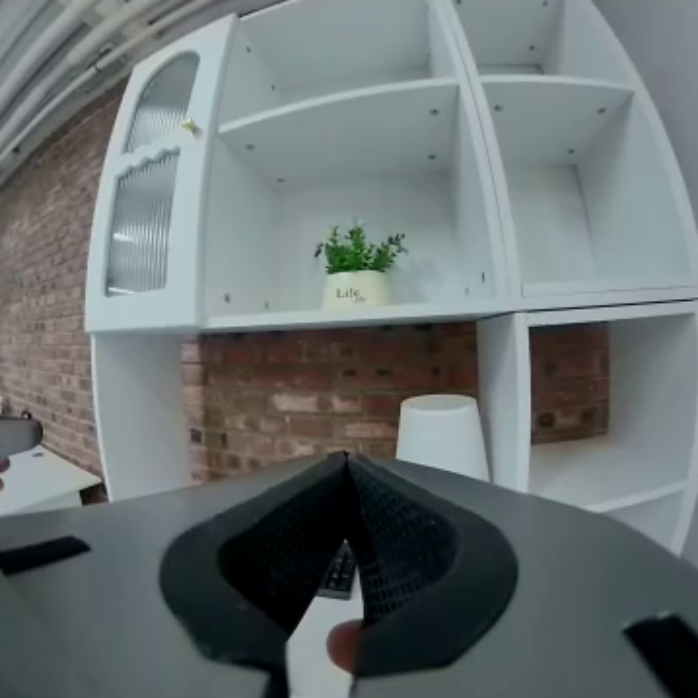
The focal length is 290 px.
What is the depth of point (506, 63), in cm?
53.6
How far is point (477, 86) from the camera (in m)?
0.328
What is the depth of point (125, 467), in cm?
47.0
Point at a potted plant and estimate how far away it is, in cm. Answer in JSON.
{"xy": [356, 265], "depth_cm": 49.8}
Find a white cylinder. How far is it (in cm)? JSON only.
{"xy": [444, 432], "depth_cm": 36.4}
